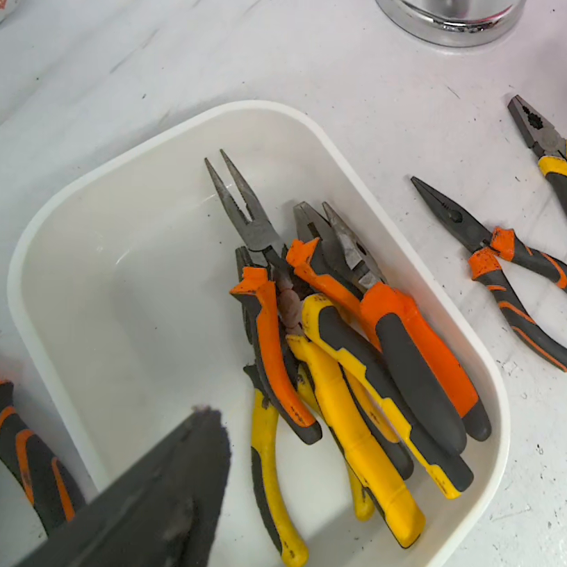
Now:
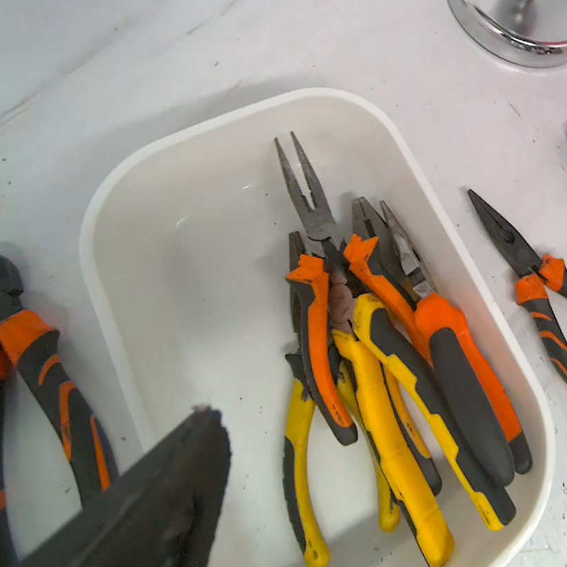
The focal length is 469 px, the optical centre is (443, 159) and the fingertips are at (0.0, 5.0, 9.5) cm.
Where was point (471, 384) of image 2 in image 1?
[416, 363]
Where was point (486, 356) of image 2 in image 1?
[439, 335]
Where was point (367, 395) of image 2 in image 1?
[326, 392]
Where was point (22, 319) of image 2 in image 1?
out of view
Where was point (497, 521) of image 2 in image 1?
[454, 489]
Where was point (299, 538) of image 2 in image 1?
[275, 540]
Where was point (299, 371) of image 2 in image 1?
[257, 381]
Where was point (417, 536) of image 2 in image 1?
[386, 518]
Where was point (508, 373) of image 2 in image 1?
[459, 347]
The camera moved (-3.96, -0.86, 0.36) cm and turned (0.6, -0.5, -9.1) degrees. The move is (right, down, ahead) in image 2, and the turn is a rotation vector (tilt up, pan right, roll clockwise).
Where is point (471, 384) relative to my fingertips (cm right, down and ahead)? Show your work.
Same point in image 1: (416, 363)
Lens distortion: small
Without the rotation = (416, 363) rotated by (-0.6, 0.5, 9.1) degrees = (388, 362)
Shift in x = 388 - 471 = -83 px
Pixels from centre = 388 - 443 = -55 px
Depth = (focal length * move right - pixels from centre * move ahead) / shift = (469 * (-3.96) - (-55) * 0.36) / (-83) = (-1857.24 - (-19.8)) / (-83) = -1837.44 / (-83) = 22.1 cm
Right of the camera ≈ 1.3 cm
Down from the camera ≈ 10.0 cm
Offset = (right, down, depth) - fingertips = (1.3, 10.0, 22.1) - (0.0, 5.0, 9.5) = (1.3, 5.0, 12.6) cm
Would closing now pinch that exact spot? no
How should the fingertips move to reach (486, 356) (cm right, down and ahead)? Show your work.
Same point in image 1: (439, 335)
Lens distortion: small
Without the rotation = (439, 335) rotated by (-0.6, 0.5, 9.1) degrees = (415, 338)
Shift in x = 415 - 486 = -71 px
Pixels from centre = 415 - 443 = -28 px
Depth = (focal length * move right - pixels from centre * move ahead) / shift = (469 * (-3.96) - (-28) * 0.36) / (-71) = (-1857.24 - (-10.08)) / (-71) = -1847.16 / (-71) = 26.0 cm
Right of the camera ≈ 2.4 cm
Down from the camera ≈ 10.3 cm
Offset = (right, down, depth) - fingertips = (2.4, 10.3, 26.0) - (0.0, 5.0, 9.5) = (2.4, 5.3, 16.5) cm
Would closing now pinch that exact spot? no
